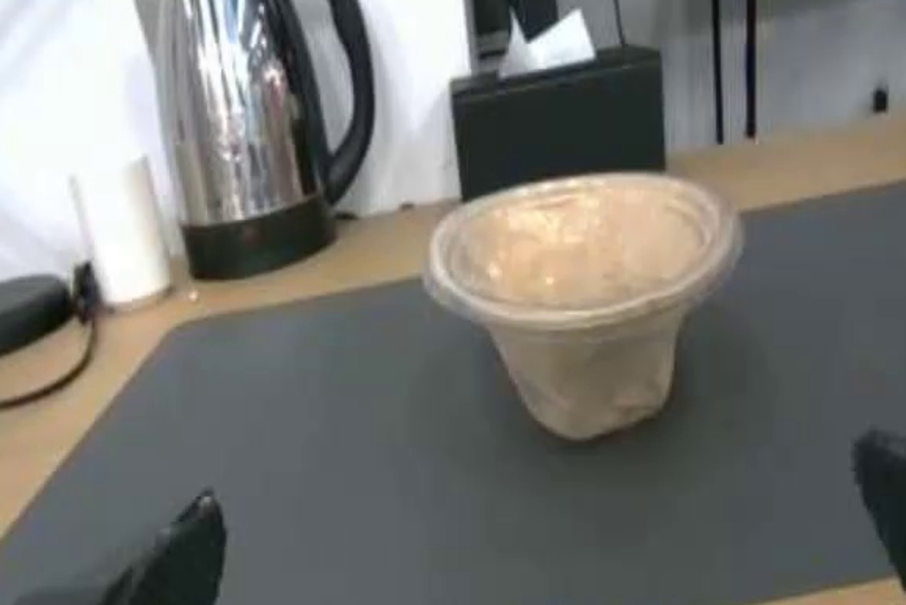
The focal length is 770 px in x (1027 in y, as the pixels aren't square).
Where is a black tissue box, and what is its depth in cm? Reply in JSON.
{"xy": [573, 120], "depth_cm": 72.0}
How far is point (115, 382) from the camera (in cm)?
54.9
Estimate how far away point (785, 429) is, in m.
0.337
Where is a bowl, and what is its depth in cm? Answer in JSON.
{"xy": [583, 272], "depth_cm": 44.4}
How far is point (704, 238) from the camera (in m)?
0.374
